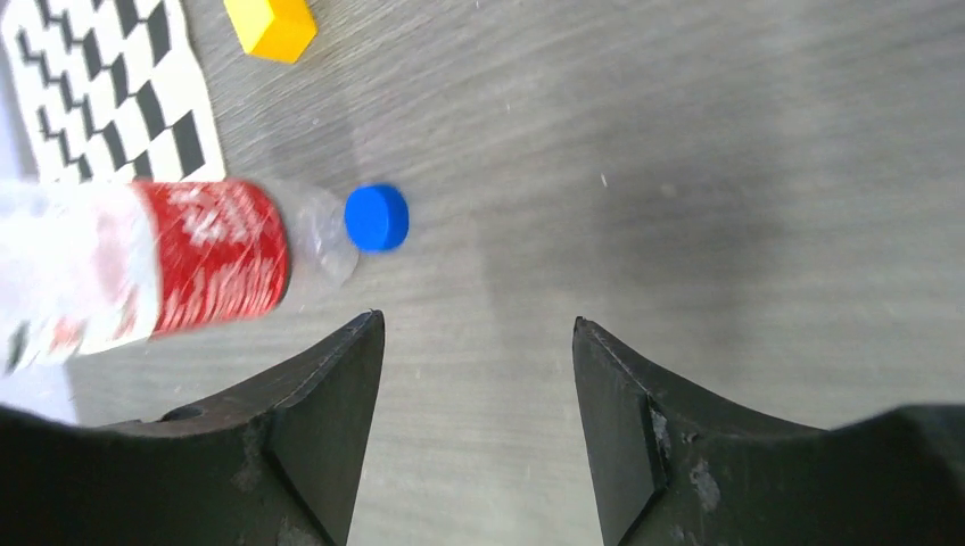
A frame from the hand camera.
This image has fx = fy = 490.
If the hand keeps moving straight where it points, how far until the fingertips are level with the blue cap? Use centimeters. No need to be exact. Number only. 7
